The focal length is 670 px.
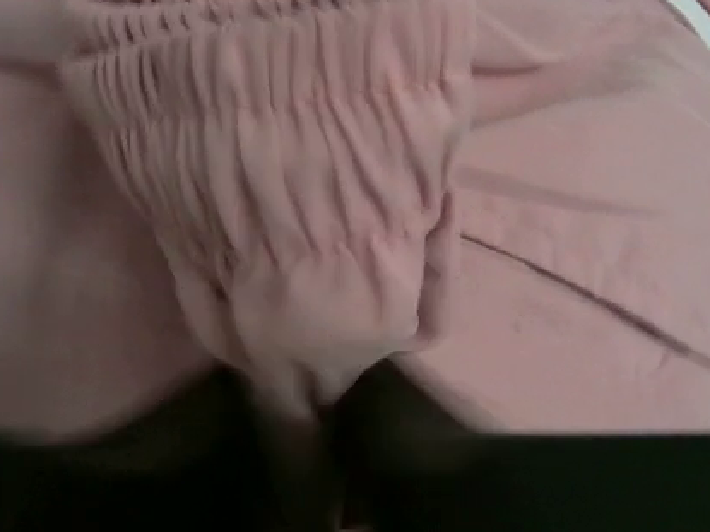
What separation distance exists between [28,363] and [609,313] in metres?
0.20

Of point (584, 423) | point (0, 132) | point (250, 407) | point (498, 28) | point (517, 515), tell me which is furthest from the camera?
point (584, 423)

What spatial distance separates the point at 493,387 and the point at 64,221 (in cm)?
14.8

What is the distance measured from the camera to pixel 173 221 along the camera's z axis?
0.378 feet

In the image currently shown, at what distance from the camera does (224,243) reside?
115mm

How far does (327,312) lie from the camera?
0.368ft

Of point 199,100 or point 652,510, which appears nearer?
point 652,510

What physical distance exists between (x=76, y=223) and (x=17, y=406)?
55 mm

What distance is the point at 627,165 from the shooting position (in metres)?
0.25

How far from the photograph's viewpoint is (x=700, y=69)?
27.3 cm

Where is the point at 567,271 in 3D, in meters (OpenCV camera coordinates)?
(0.075, 0.002, 0.239)

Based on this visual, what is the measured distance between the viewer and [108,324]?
191 millimetres

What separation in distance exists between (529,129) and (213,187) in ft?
0.49

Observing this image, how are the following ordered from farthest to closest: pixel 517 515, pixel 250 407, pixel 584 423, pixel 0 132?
pixel 584 423
pixel 0 132
pixel 250 407
pixel 517 515

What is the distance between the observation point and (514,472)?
0.03 m

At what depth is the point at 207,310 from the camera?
116mm

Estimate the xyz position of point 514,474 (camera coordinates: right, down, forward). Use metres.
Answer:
(0.008, 0.010, 0.033)

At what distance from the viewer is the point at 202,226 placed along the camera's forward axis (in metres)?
0.11

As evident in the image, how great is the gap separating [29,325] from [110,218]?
3.8 centimetres

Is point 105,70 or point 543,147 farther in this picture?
point 543,147

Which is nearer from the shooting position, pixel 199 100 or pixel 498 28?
pixel 199 100

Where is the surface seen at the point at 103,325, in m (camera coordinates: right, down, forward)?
(-0.072, 0.017, 0.191)

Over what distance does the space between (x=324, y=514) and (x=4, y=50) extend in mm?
142
